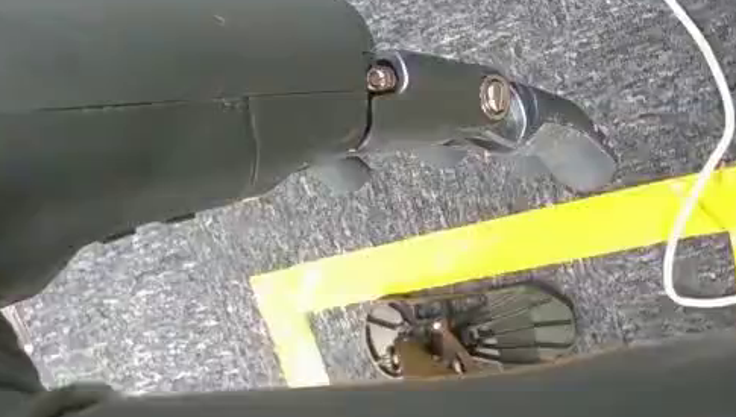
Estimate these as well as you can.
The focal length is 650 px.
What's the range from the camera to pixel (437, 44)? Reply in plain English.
Measured from the camera, pixel (437, 44) is 60.3 cm away.
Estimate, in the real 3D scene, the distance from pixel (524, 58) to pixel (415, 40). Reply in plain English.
The segment joining pixel (524, 58) and pixel (415, 40) has a length of 10.3 cm.
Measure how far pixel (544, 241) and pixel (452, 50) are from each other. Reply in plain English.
distance from pixel (544, 241) to pixel (452, 50) is roughly 19.8 cm
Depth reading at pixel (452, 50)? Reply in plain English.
Pixel (452, 50) lies at roughly 59.9 cm from the camera.
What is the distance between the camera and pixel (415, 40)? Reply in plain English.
By my estimate, pixel (415, 40) is 61.0 cm from the camera.
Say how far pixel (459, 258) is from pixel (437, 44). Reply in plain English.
The segment joining pixel (459, 258) and pixel (437, 44) has a length of 20.7 cm.
